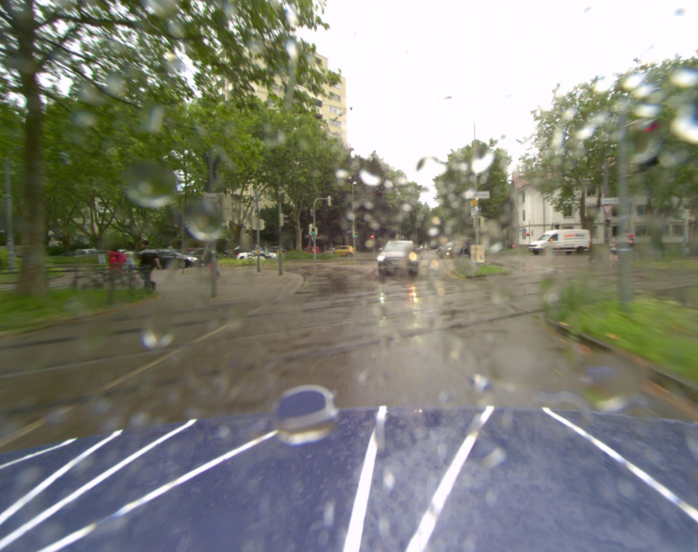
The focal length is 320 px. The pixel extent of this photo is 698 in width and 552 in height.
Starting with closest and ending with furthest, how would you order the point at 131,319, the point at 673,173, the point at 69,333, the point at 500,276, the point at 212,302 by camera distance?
the point at 69,333 < the point at 131,319 < the point at 212,302 < the point at 500,276 < the point at 673,173

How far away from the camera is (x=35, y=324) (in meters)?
7.67

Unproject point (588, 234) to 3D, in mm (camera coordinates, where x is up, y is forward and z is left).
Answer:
(4128, 29597, -24546)

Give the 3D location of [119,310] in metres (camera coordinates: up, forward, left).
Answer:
(-0.83, 9.01, 5.82)

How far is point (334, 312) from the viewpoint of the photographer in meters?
8.20

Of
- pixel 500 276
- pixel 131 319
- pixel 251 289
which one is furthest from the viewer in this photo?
pixel 500 276

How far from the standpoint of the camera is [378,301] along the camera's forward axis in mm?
9206

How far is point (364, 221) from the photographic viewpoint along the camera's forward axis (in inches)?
1977

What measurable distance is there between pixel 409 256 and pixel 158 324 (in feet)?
33.1

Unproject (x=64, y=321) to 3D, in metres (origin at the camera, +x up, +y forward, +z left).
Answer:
(-0.94, 7.92, 6.21)

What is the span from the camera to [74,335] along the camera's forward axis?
7.15 m

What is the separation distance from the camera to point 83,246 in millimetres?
80141

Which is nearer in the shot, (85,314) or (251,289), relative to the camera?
(85,314)

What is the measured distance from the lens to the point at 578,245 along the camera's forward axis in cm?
2952

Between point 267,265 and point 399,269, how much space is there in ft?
43.2

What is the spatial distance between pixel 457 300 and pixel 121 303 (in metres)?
9.10

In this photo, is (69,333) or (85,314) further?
(85,314)

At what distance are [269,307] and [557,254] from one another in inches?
1240

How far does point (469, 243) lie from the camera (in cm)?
1799

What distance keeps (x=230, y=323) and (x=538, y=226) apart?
162 feet

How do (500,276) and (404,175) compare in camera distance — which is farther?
(404,175)

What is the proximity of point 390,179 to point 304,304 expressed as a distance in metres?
48.5

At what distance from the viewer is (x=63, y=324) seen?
768 centimetres
